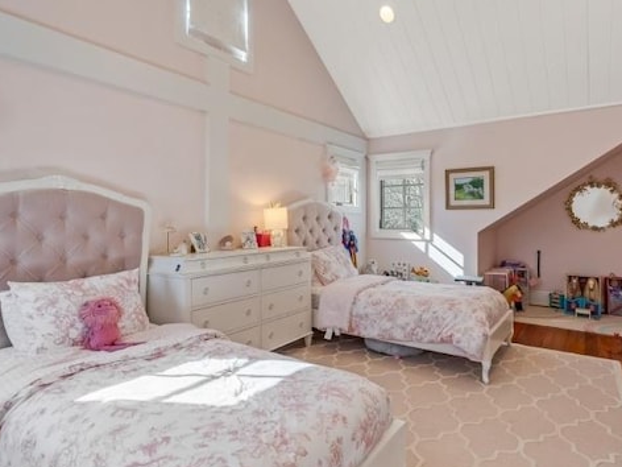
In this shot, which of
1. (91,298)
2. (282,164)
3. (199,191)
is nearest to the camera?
(91,298)

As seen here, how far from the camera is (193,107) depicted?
133 inches

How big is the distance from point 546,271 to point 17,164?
644 centimetres

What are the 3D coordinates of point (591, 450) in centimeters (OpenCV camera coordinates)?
(159, 122, 223)

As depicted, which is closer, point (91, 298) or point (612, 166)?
point (91, 298)

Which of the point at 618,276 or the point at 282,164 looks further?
the point at 618,276

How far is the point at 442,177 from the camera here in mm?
5260

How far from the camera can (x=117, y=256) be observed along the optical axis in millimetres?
2788

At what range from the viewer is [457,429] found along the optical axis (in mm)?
2478

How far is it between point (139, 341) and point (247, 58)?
2.84m

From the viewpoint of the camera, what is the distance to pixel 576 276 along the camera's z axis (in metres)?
5.55

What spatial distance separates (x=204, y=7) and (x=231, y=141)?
1.17 m

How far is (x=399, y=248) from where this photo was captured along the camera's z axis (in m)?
5.63

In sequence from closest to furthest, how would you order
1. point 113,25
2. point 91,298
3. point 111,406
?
point 111,406
point 91,298
point 113,25

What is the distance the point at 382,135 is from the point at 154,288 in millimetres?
3960

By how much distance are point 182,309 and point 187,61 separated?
205 centimetres

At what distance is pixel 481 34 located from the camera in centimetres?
394

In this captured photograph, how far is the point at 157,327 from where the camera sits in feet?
8.41

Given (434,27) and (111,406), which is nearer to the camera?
(111,406)

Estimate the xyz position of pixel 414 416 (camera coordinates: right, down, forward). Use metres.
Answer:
(0.69, 1.21, 2.65)

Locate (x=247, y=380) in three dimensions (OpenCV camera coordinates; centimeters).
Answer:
(-27, 63, 174)

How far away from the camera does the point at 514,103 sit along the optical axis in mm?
4570

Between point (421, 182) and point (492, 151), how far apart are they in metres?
1.01
